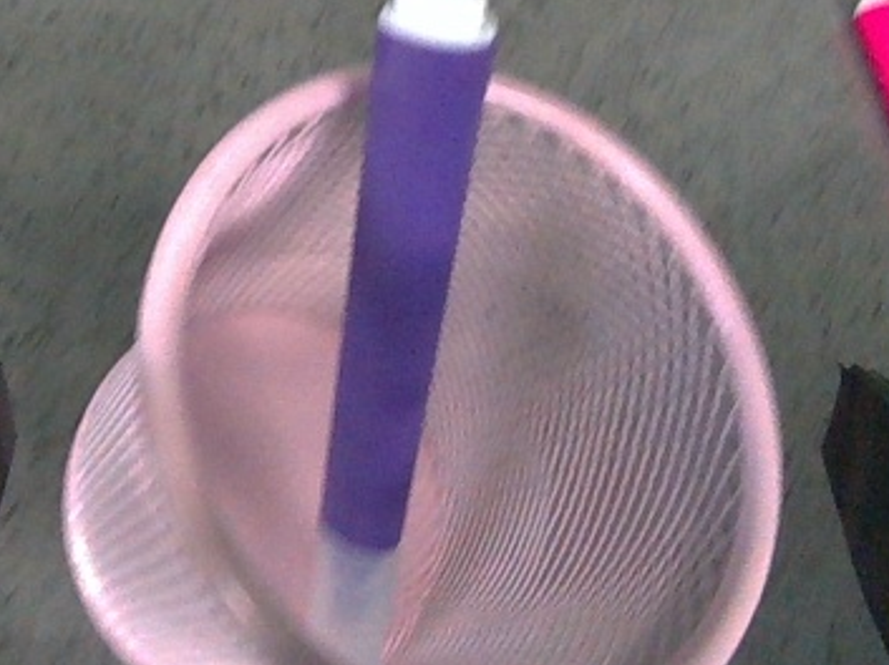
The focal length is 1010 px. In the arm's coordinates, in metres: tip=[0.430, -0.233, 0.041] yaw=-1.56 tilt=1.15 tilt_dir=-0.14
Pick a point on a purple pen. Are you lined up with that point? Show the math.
Purple pen: at (411, 283)
Where the gripper would land if it went straight down: (175, 610)
Gap right in the image: about 0.011 m
Gap up in the image: about 0.027 m
Image right, in the arm's axes = (cos(yaw), sin(yaw)) = (cos(-1.56), sin(-1.56)) = (0.011, -1.000)
Image up, in the arm's axes = (-sin(yaw), cos(yaw)) = (1.000, 0.011)
Move = gap right * image right + gap up * image up = 0.011 * (0.011, -1.000) + 0.027 * (1.000, 0.011) = (0.027, -0.011) m
Target = tip + move = (0.430, -0.233) + (0.027, -0.011) = (0.457, -0.244) m
Length of the move = sqrt(0.027^2 + (-0.011)^2) = 0.029 m
Lined up (within 0.02 m)? 0.029 >= 0.02, so no
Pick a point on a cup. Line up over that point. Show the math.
Cup: at (620, 331)
Where the gripper would land if it went straight down: (175, 610)
Gap right in the image: about 0.050 m
Gap up in the image: about 0.031 m
Image right, in the arm's axes = (cos(yaw), sin(yaw)) = (cos(-1.56), sin(-1.56)) = (0.011, -1.000)
Image up, in the arm's axes = (-sin(yaw), cos(yaw)) = (1.000, 0.011)
Move = gap right * image right + gap up * image up = 0.050 * (0.011, -1.000) + 0.031 * (1.000, 0.011) = (0.032, -0.050) m
Target = tip + move = (0.430, -0.233) + (0.032, -0.050) = (0.462, -0.283) m
Length of the move = sqrt(0.032^2 + (-0.050)^2) = 0.059 m
Lined up already (within 0.02 m)? 0.059 >= 0.02, so no
